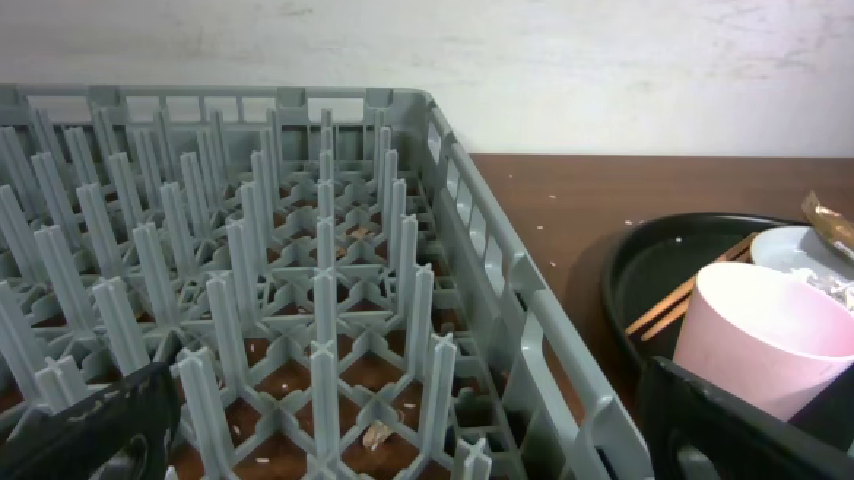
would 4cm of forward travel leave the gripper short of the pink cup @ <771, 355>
Yes.
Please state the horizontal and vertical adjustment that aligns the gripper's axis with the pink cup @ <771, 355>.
175mm right, 87mm down.
